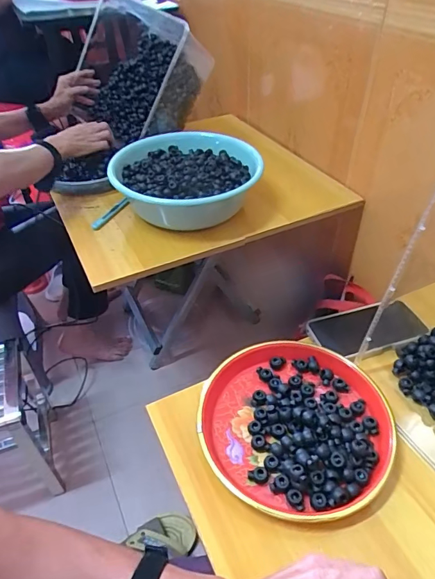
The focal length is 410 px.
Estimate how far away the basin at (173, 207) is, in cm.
84.3
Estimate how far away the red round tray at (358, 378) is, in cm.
49.4
